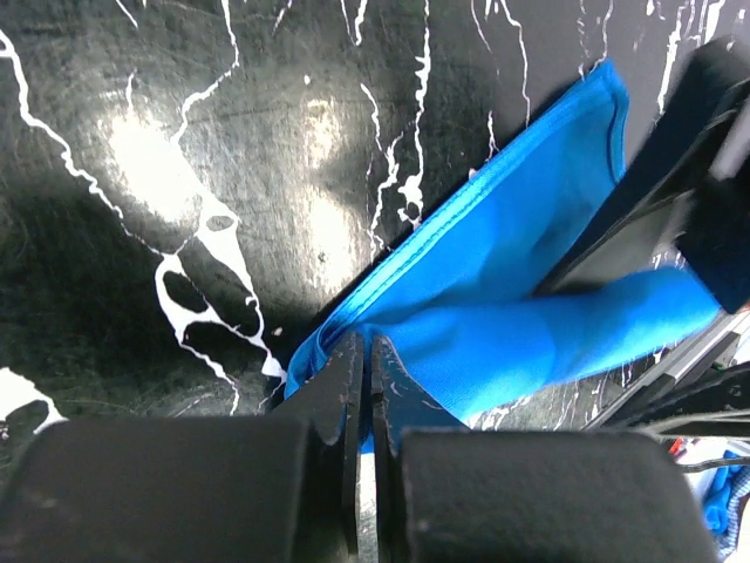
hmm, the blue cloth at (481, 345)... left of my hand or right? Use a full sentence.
In the photo, the blue cloth at (481, 345) is found to the right of the gripper.

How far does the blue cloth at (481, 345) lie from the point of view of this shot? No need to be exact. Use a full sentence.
The blue cloth at (481, 345) lies at roughly 16 cm from the camera.

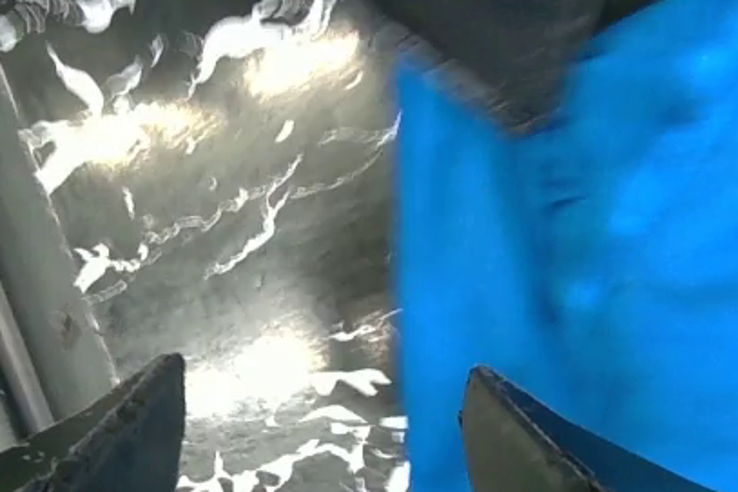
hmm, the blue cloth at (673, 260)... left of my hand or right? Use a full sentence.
In the photo, the blue cloth is found to the right of the gripper.

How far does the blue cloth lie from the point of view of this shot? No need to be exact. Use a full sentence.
The blue cloth lies at roughly 19 cm from the camera.

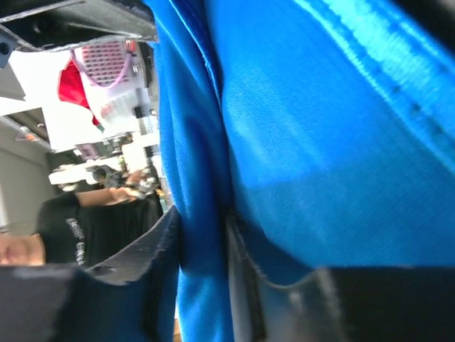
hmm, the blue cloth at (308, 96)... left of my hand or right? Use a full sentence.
In the photo, the blue cloth is found to the right of the gripper.

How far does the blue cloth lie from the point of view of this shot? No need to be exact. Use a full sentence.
The blue cloth lies at roughly 8 cm from the camera.

